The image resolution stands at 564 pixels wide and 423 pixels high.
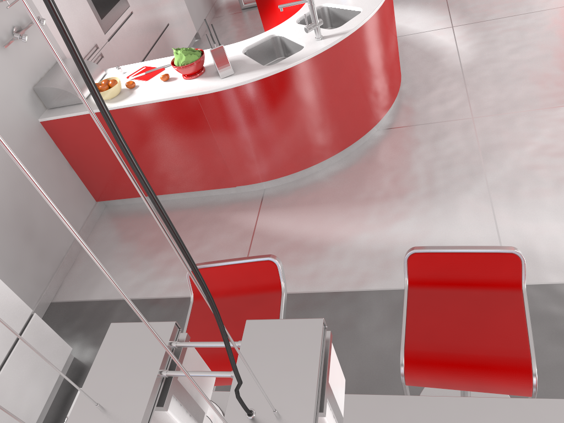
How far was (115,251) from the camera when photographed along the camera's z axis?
3.53m

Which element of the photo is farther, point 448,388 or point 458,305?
point 458,305

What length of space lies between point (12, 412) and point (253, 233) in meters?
1.67

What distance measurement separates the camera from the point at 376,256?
2.87m

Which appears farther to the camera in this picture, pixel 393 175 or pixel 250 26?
pixel 250 26

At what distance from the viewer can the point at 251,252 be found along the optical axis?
3.16 metres

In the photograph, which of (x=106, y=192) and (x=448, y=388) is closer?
(x=448, y=388)

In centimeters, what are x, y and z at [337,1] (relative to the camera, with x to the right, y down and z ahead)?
(40, -149, 347)

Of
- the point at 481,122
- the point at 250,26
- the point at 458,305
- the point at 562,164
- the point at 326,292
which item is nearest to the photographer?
the point at 458,305

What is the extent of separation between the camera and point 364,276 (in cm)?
279

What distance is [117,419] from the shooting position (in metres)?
0.56

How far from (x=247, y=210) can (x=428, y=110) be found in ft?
5.26

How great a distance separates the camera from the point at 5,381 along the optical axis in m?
2.39

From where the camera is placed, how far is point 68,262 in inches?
138

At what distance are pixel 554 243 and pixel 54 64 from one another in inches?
138

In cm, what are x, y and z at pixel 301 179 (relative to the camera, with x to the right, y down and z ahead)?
(14, -24, 356)

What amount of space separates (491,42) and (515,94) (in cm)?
85

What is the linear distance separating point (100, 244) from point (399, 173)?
7.32 feet

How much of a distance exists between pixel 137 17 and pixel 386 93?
8.60 ft

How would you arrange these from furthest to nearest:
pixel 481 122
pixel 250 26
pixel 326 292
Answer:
pixel 250 26 → pixel 481 122 → pixel 326 292

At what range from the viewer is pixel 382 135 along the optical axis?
12.1ft

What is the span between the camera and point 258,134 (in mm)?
3230

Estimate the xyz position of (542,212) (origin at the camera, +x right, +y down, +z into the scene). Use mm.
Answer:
(1486, 5, 2782)
